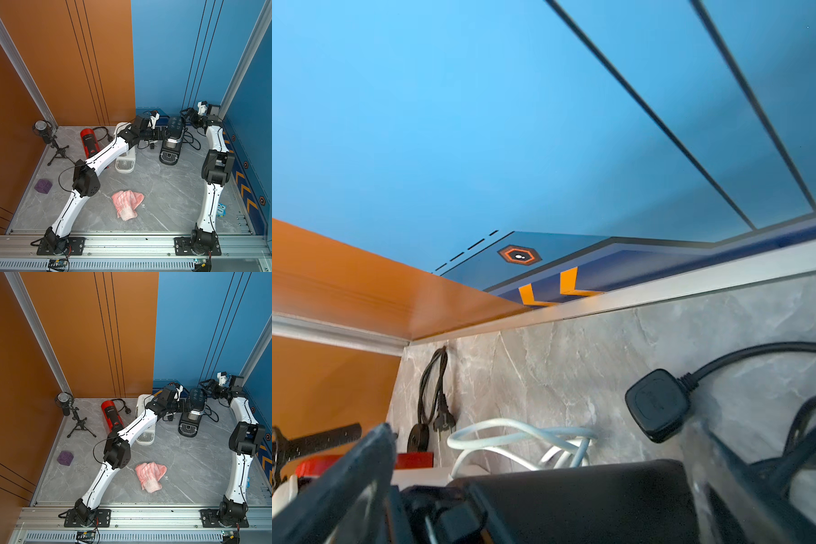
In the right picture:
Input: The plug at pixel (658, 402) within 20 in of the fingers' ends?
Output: Yes
